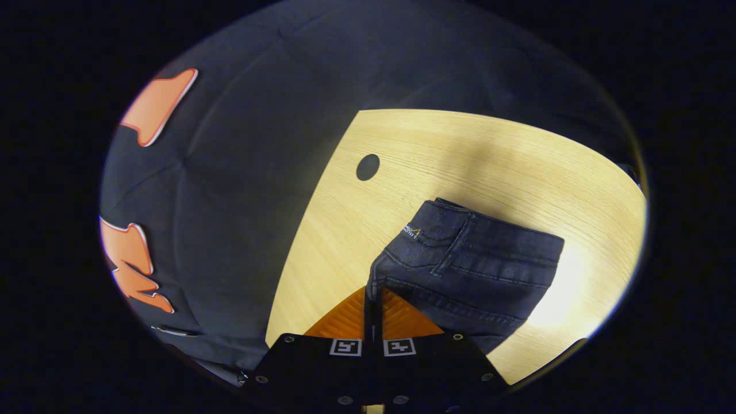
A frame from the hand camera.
1. Is the spot at pixel [227, 133] more remote from the camera than the spot at pixel [321, 228]? Yes or no?
no
2. Quick one: depth of the spot at pixel [305, 263], in centimetres? Number only.
40.1
3. How far from the camera would you say the spot at pixel [322, 125] is, in centimetres? Number only.
34.9
4. What's the depth to the spot at pixel [412, 215], in centimetres? Number only.
24.2
5. Depth estimate for the spot at pixel [363, 278], please. Report lengths in centimetres. Number only.
27.1
6. what depth is the spot at pixel [389, 129] at
Report lengths in centimetres. Number only.
31.5
